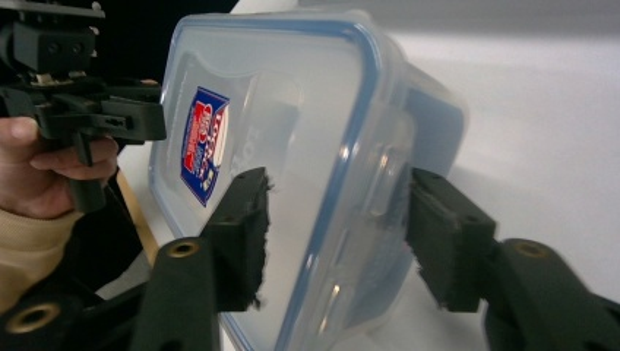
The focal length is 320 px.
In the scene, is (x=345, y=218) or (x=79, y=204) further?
(x=79, y=204)

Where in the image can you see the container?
(293, 94)

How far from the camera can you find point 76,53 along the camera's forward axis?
0.249 metres

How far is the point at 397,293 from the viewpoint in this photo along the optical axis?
0.149 metres

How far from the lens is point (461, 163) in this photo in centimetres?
16.9

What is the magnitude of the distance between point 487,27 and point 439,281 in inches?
7.40

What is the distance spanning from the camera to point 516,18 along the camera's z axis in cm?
18.7

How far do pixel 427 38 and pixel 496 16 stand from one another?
43 mm

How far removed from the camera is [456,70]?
19.7 cm

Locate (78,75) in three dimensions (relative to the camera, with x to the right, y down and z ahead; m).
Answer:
(-0.188, -0.081, 0.256)

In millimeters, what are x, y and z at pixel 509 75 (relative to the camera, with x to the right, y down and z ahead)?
(111, -55, 175)

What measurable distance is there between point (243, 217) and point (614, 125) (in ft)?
0.536

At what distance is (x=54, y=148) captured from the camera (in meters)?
0.247

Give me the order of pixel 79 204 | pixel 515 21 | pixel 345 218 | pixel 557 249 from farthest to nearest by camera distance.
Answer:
pixel 79 204 > pixel 515 21 > pixel 557 249 > pixel 345 218

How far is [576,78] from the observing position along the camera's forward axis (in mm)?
153

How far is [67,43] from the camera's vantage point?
24.0cm

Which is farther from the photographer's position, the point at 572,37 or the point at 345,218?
the point at 572,37

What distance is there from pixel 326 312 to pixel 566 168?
0.126 m
